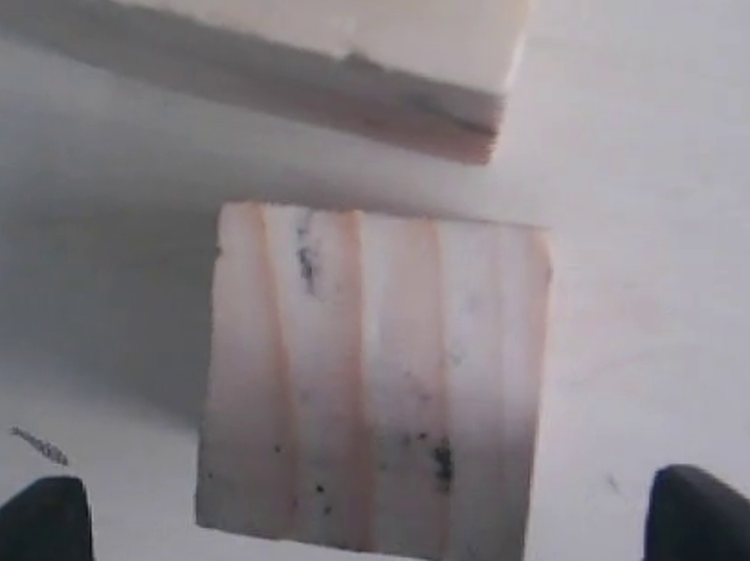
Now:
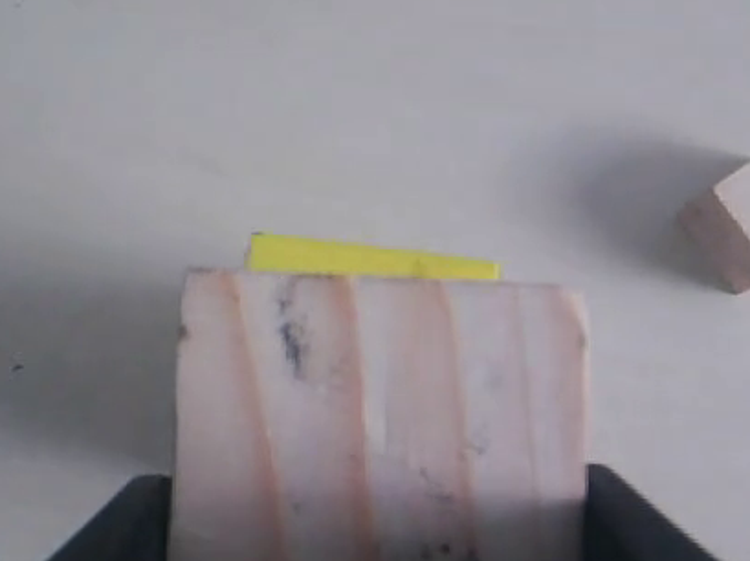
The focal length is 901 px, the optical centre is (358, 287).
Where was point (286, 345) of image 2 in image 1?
moved
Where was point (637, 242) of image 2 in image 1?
out of view
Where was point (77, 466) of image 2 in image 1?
out of view
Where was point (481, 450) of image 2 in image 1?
moved
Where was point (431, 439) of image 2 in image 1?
moved
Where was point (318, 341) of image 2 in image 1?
moved
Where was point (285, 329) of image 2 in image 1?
moved
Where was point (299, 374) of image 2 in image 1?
moved
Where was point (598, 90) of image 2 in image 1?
out of view
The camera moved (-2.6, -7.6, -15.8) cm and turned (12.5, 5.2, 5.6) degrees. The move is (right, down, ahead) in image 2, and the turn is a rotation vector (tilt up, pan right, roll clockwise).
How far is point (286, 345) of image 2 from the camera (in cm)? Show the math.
Match in image 1: it moved, so can't triangulate
Depth by eye ≈ 10.4 cm
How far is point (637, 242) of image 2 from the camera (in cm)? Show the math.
Match in image 1: out of view, so can't triangulate
Depth by eye ≈ 35.5 cm
